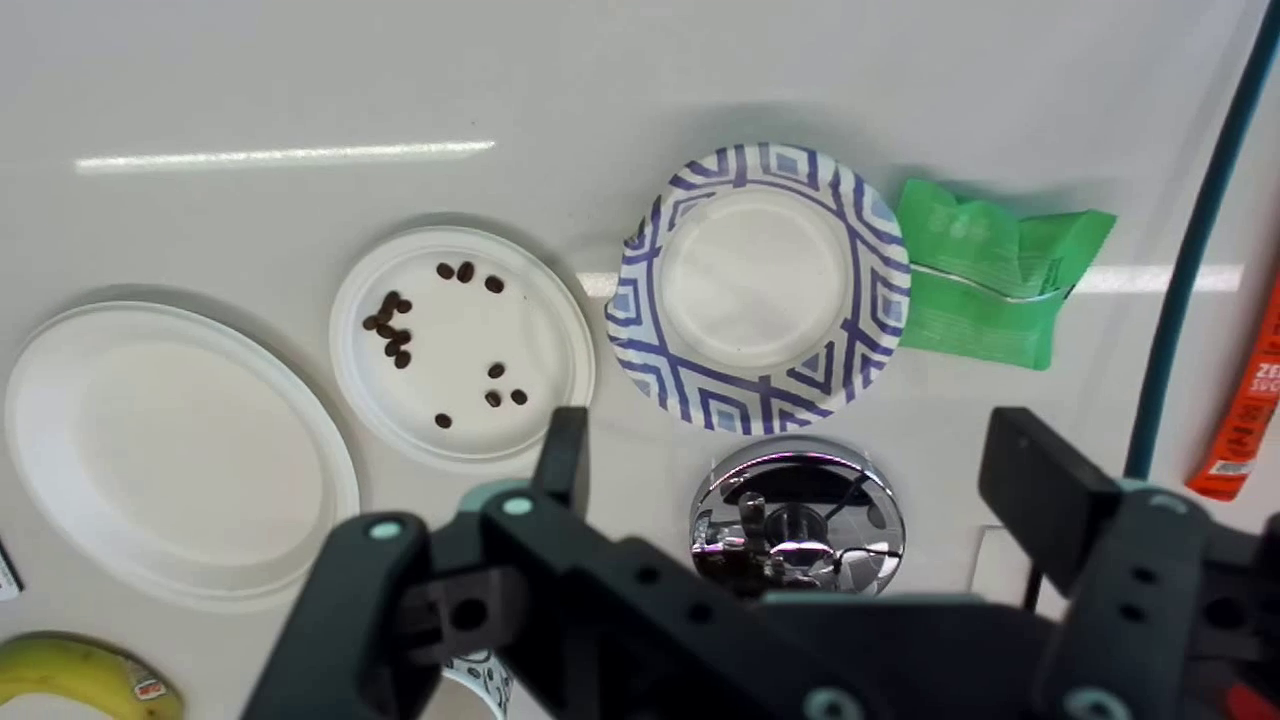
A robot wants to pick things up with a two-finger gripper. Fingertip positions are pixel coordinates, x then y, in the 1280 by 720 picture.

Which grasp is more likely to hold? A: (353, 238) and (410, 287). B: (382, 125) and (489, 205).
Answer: A

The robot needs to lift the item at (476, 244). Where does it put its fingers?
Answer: [[325, 231], [429, 301]]

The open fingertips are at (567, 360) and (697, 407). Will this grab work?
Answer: No

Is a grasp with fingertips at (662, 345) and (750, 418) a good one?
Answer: No

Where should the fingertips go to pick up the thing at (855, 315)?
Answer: [[615, 219], [767, 300]]

